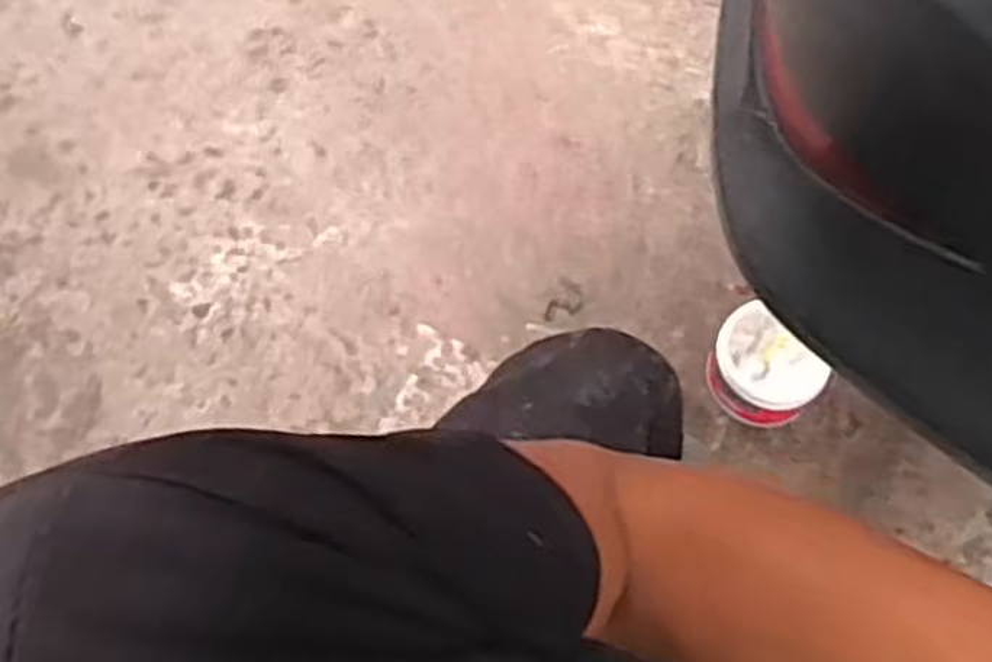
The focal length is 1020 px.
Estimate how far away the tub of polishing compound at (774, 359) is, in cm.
93.2
